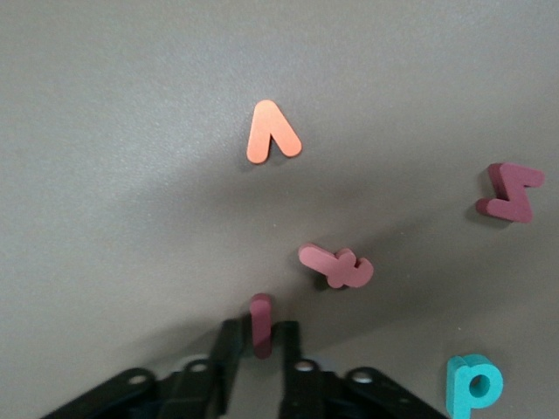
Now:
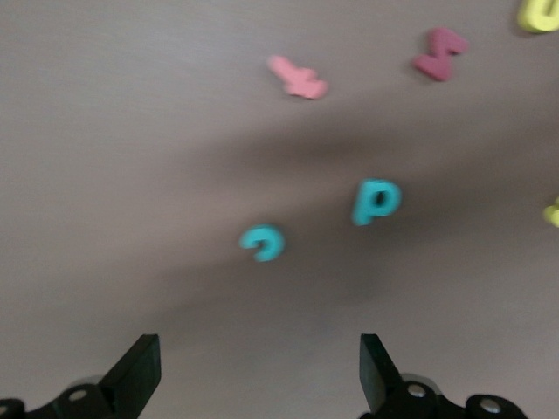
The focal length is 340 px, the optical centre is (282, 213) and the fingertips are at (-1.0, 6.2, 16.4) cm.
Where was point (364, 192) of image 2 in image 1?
[456, 383]
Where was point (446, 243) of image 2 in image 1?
out of view
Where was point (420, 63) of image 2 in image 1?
[489, 209]
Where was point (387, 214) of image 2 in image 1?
[491, 404]
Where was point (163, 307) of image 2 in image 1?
out of view
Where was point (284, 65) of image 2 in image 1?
[316, 255]
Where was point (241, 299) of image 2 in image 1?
out of view
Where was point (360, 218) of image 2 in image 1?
[460, 415]
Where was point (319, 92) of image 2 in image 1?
[367, 279]
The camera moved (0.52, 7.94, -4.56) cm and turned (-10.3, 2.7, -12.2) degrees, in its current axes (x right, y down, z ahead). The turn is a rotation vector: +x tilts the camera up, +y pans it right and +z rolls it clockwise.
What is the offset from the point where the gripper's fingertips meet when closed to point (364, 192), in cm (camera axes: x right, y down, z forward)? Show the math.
In image 1: (456, 383)
Lens distortion: small
Corrected for the turn = (456, 383) rotated by (10.3, -2.7, 12.2) degrees = (395, 337)
Parallax in y = 337 - 192 = 145 px
Pixels from centre = 337 - 213 = 124 px
Depth = (focal length * move down - pixels from centre * move ahead) / parallax = (340 * 7.94 - 124 * (-4.56)) / 145 = (2699.6 - (-565.44)) / 145 = 3265.04 / 145 = 22.5 cm
Right of the camera = (x - centre x) * depth / focal length = (364 - 282) * 22.5 / 340 = 5.4 cm
Down from the camera = (y - centre y) * depth / focal length = (192 - 213) * 22.5 / 340 = -1.4 cm
Offset = (right, down, depth) - fingertips = (5.4, -1.4, 22.5) - (-1.0, 6.2, 16.4) = (6.4, -7.6, 6.1) cm
Would closing now pinch that exact spot? no
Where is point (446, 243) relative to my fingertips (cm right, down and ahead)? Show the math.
In image 1: out of view, so can't triangulate
Depth by eye ≈ 24.6 cm
Right of the camera = (x - centre x) * depth / focal length = (446 - 282) * 24.6 / 340 = 11.9 cm
Down from the camera = (y - centre y) * depth / focal length = (243 - 213) * 24.6 / 340 = 2.2 cm
Offset = (right, down, depth) - fingertips = (11.9, 2.2, 24.6) - (-1.0, 6.2, 16.4) = (12.9, -4.0, 8.2) cm
Would closing now pinch that exact spot? no
